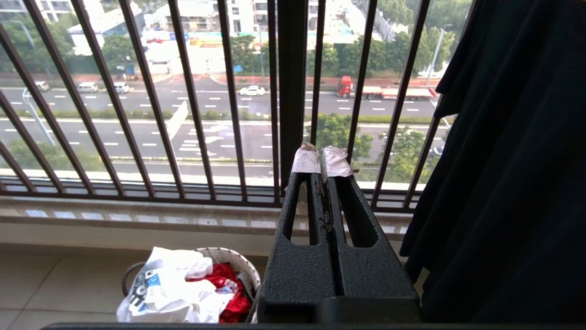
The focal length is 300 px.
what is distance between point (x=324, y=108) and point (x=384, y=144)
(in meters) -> 0.252 meters.
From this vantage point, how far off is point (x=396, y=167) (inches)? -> 42.8 inches.
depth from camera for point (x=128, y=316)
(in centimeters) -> 75.5 centimeters.
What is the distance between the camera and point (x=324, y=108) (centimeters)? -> 93.6 centimeters.
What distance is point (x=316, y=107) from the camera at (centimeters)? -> 91.7 centimeters.
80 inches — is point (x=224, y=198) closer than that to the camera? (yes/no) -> Yes.
